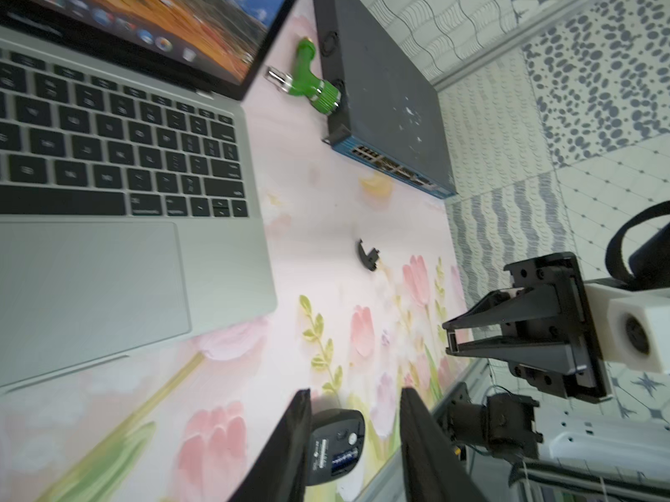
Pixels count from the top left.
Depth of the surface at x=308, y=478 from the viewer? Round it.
11 inches
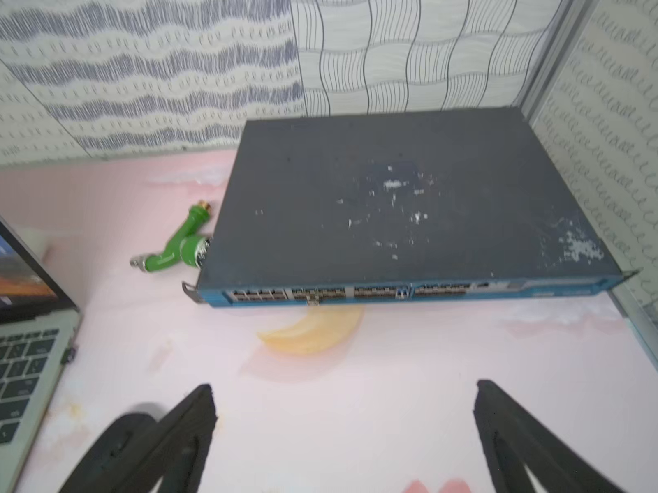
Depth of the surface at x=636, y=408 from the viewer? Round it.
10 inches
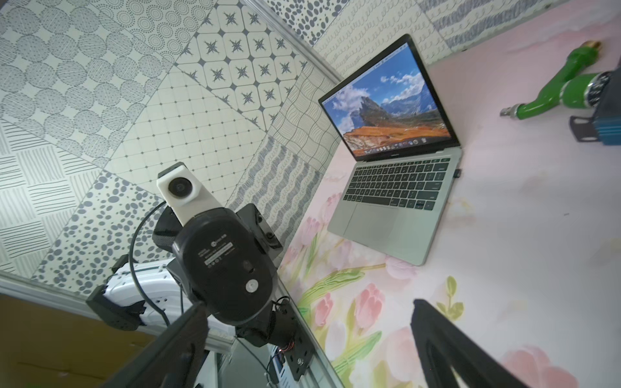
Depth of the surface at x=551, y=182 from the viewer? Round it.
11 inches
